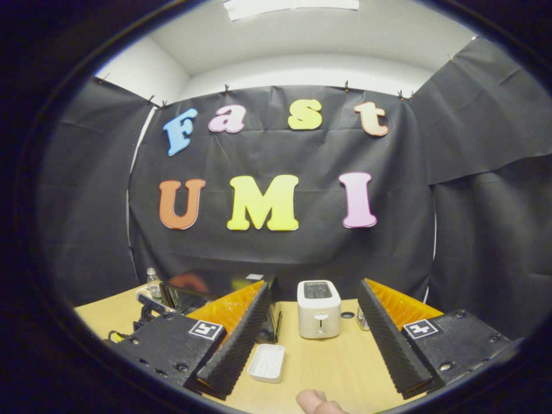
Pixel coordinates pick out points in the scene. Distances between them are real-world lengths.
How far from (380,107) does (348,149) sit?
46.4cm

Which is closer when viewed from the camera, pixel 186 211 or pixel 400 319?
pixel 400 319

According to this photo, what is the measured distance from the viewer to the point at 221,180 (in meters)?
0.944

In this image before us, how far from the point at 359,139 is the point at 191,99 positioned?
116.8 centimetres

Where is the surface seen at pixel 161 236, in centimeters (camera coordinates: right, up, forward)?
(-68.9, -18.7, 92.2)

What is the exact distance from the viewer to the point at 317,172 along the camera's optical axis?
2.912ft

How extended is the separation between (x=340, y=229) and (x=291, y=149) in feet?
1.710

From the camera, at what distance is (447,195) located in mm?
600

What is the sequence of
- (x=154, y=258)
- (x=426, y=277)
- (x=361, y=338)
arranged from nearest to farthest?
(x=361, y=338), (x=426, y=277), (x=154, y=258)

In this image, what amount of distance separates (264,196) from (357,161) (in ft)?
1.694

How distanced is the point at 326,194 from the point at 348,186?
0.401 ft

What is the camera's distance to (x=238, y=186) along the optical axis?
36.88 inches

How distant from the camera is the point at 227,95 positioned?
1.013 m

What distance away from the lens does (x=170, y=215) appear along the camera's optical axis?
0.927m

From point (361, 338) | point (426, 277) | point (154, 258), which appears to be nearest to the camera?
point (361, 338)

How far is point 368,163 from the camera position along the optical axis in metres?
0.840

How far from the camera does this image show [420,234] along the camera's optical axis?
72.6 cm

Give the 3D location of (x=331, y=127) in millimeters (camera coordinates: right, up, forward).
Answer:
(290, 504, 907)

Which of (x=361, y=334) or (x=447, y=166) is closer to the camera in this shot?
(x=361, y=334)

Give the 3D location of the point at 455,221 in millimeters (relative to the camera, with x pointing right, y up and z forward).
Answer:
(815, -73, 540)

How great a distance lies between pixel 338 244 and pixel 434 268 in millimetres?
593

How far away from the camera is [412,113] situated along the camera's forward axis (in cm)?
78.5

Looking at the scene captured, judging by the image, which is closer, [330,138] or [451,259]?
[451,259]
